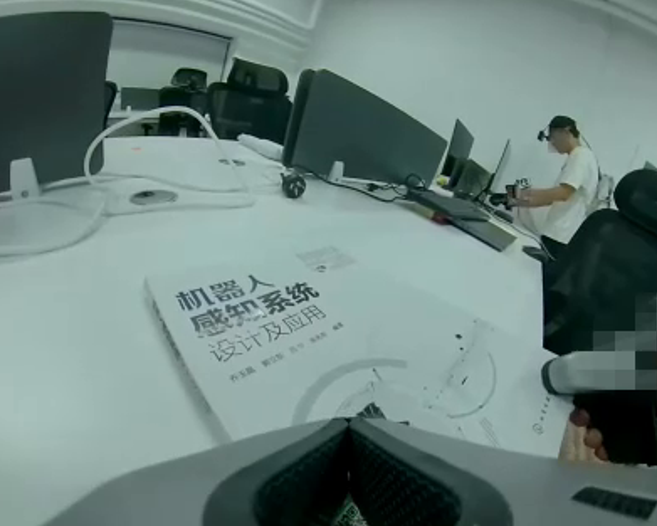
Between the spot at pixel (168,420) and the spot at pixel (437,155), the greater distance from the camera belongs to the spot at pixel (437,155).
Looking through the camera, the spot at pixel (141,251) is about 209 mm away.
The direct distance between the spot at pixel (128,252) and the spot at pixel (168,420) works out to 171 mm.
